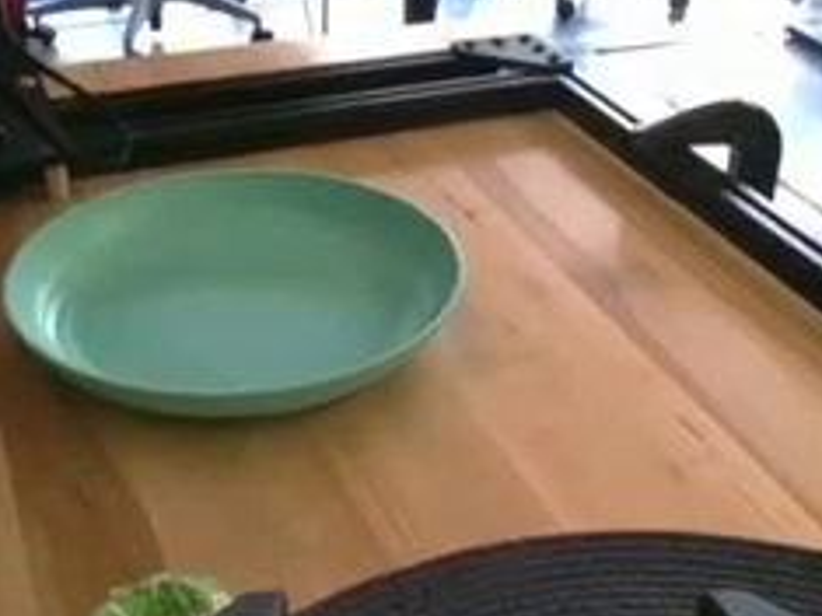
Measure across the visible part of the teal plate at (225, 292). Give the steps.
Physical size ~ 19.5 cm
Opposite edges: (5, 294), (456, 294)
Size in the image = 456 - 5 = 451 px
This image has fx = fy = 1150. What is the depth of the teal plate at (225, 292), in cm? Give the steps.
Distance = focal length * physical size / size in the image = 1150 * 19.5 / 451 = 49.7 cm
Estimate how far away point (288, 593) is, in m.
0.380
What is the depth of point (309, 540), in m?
0.401
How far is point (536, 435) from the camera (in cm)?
44.9
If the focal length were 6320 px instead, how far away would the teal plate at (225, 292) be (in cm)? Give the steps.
Distance = focal length * physical size / size in the image = 6320 * 19.5 / 451 = 273.3 cm
